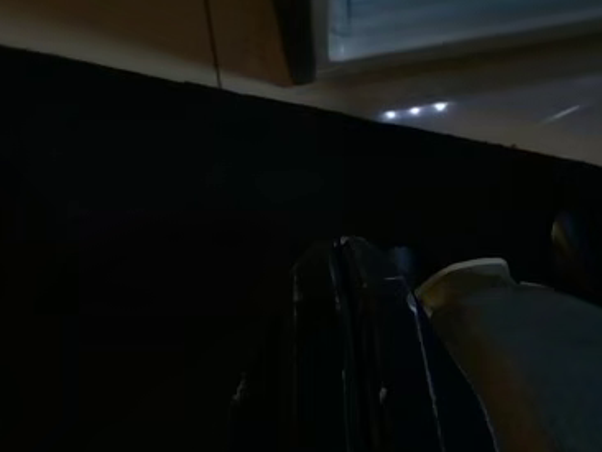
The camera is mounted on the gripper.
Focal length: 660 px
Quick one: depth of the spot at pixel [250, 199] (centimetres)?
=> 65.2 centimetres
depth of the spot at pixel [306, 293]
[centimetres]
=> 8.8 centimetres
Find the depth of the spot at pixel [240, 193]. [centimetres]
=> 65.2 centimetres
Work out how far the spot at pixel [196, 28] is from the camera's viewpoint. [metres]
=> 0.660 metres
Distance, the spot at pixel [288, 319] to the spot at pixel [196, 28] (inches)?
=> 24.6 inches
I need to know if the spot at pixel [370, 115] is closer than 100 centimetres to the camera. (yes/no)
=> yes
